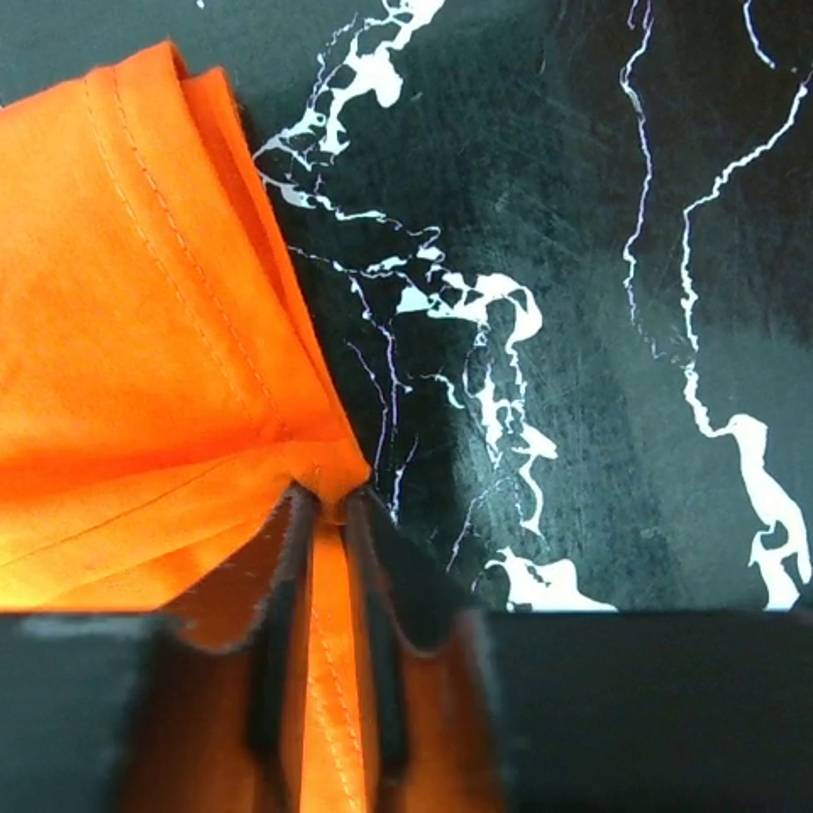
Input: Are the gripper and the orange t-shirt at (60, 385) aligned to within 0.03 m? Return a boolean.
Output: False
